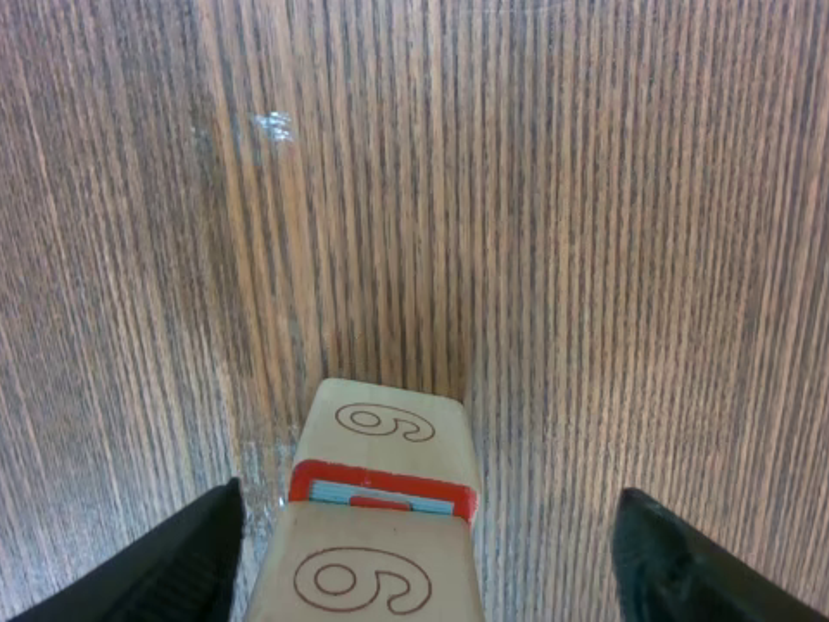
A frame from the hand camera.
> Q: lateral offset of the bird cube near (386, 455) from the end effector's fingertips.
left 0.7 cm
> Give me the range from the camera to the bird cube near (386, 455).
8.9 cm
